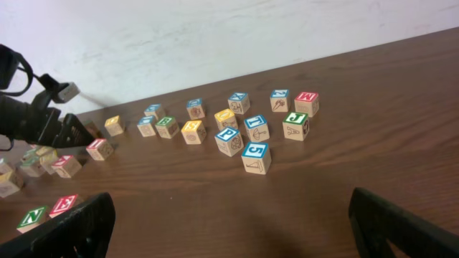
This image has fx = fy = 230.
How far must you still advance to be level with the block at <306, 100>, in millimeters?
approximately 290mm
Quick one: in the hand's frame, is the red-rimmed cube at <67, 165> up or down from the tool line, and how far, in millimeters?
164mm down
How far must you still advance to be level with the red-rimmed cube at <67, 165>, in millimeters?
approximately 276mm
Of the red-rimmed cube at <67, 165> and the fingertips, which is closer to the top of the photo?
the red-rimmed cube at <67, 165>
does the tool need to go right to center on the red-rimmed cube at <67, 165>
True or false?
false
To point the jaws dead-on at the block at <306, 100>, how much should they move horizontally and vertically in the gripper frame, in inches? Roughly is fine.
5in right; 2in down
